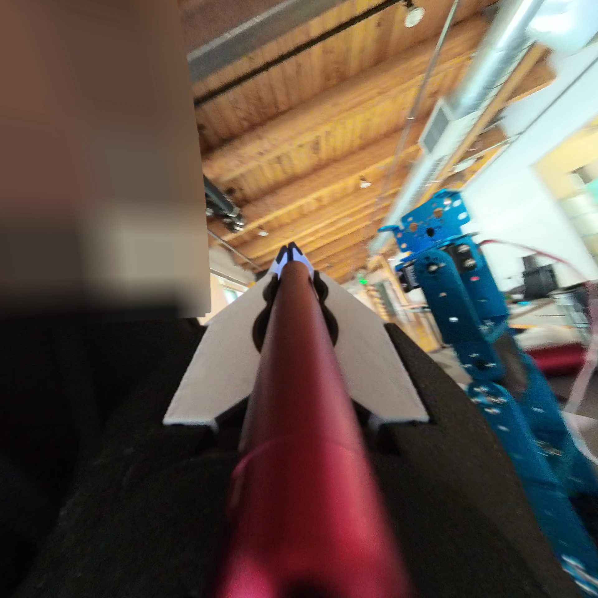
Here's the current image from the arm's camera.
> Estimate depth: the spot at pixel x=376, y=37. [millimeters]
roughly 2207 mm
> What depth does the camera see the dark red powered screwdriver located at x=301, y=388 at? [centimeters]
roughly 5.8 cm
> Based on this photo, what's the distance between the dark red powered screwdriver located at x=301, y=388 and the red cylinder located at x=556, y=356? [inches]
roughly 26.1 in
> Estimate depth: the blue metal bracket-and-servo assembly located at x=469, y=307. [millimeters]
roughly 154 mm
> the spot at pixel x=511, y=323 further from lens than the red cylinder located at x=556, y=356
yes
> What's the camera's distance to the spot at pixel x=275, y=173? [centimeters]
roughly 335.6 cm
